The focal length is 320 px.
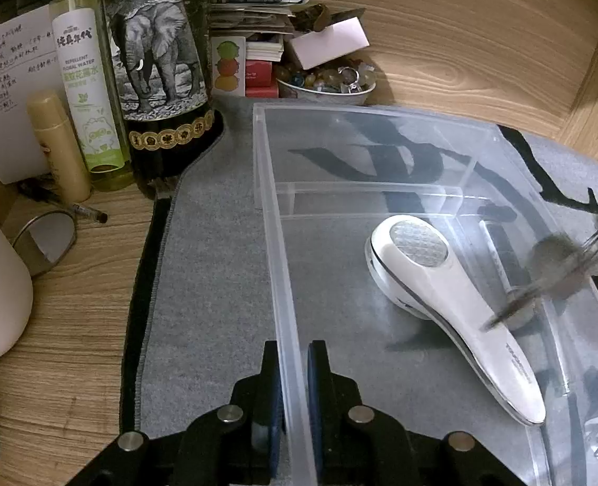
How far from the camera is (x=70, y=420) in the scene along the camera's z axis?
125 mm

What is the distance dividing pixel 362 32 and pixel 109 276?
0.983ft

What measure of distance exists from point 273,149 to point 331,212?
2.44 inches

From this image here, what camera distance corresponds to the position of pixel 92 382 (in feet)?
0.466

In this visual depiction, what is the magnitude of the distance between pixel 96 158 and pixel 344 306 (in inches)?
8.54

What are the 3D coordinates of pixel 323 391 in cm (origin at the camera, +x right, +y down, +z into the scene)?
(0.7, 4.1, 8.3)

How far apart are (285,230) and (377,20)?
292mm

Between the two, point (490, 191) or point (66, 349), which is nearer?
point (66, 349)

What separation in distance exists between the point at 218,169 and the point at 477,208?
0.188 meters

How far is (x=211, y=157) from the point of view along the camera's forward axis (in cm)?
22.1

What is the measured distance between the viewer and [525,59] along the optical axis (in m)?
0.334

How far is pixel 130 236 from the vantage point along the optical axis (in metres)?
0.210

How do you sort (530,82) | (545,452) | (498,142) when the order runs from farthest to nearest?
(530,82) > (498,142) > (545,452)

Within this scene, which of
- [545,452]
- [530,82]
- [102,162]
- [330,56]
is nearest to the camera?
[545,452]

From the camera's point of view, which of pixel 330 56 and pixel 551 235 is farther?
pixel 330 56

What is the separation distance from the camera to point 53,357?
146 millimetres

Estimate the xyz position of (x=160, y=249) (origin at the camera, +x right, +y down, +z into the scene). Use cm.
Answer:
(-8.6, 0.3, 18.9)

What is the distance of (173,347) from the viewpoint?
0.152m

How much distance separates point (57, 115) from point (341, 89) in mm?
241

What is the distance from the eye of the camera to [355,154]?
0.197m

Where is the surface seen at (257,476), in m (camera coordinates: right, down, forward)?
(-0.010, 0.055, 0.061)

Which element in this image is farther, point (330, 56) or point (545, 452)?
point (330, 56)

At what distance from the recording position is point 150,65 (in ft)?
0.491
